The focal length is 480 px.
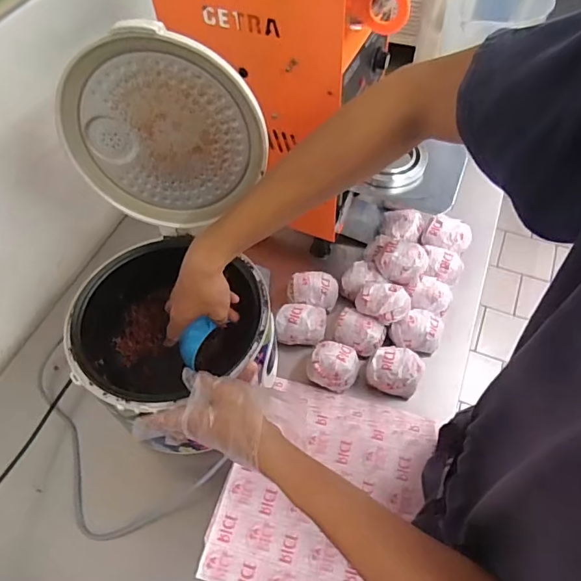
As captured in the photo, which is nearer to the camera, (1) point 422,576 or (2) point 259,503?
(1) point 422,576

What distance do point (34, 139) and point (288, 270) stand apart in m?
0.46

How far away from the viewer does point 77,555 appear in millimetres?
653

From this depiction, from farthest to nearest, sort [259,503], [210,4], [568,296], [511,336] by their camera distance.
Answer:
1. [511,336]
2. [259,503]
3. [210,4]
4. [568,296]

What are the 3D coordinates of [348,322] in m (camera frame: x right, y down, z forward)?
(0.093, 0.050, 0.761)

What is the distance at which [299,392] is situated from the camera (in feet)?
2.44

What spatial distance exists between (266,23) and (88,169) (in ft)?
0.96

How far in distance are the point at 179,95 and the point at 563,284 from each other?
44.1 cm

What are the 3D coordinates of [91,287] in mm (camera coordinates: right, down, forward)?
(-265, -4, 634)

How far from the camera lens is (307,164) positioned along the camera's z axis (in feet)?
1.44

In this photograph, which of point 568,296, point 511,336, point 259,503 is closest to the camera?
point 568,296

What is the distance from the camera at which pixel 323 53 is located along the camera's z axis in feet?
1.92

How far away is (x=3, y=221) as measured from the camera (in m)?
0.75

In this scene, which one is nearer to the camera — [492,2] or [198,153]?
[198,153]

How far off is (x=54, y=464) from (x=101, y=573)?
167 millimetres

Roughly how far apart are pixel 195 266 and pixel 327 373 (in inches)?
12.01

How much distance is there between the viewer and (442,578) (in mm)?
363

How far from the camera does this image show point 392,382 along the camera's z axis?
2.319 ft

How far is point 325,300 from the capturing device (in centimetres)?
79.5

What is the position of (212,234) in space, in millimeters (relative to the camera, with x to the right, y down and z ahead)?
(-79, -56, 479)

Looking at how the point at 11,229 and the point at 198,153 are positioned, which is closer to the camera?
the point at 198,153

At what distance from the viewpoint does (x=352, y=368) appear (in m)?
0.72

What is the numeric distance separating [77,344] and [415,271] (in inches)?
20.38
